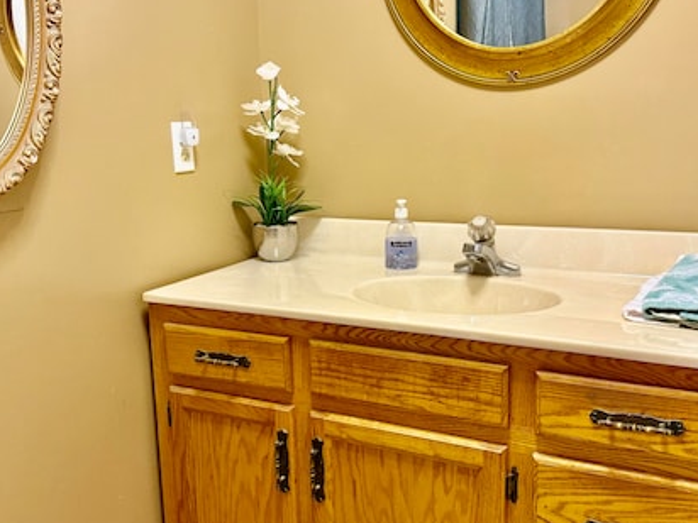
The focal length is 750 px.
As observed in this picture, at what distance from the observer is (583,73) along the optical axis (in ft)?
5.70

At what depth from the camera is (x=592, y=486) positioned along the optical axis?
4.26 feet

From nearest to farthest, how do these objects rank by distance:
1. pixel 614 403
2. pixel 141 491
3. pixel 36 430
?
1. pixel 614 403
2. pixel 36 430
3. pixel 141 491

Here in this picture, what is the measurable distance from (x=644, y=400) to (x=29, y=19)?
1304 millimetres

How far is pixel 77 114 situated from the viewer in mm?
1542

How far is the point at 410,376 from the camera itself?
1.44m

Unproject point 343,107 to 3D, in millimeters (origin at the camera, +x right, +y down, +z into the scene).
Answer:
(-18, -416, 2027)

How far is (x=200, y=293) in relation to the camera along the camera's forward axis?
1.67 m

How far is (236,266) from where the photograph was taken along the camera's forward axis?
1988 millimetres

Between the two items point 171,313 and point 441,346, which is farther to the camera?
point 171,313

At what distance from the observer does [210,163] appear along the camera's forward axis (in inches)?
76.4

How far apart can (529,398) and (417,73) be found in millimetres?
935

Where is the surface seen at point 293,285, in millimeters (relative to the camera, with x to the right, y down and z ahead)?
(-129, 56, 1733)

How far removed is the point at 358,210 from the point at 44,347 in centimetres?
92

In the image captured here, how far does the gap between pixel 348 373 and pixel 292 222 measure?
64 cm

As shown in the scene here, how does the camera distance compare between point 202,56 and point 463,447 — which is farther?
point 202,56

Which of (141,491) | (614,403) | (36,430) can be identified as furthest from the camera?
(141,491)

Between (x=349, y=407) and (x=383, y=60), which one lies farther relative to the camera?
(x=383, y=60)

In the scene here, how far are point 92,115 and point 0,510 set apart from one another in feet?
2.71

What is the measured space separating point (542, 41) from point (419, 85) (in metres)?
0.32

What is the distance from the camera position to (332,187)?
2080mm

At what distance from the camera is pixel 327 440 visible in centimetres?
155

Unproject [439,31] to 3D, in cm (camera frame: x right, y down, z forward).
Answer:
(22, -56, 186)
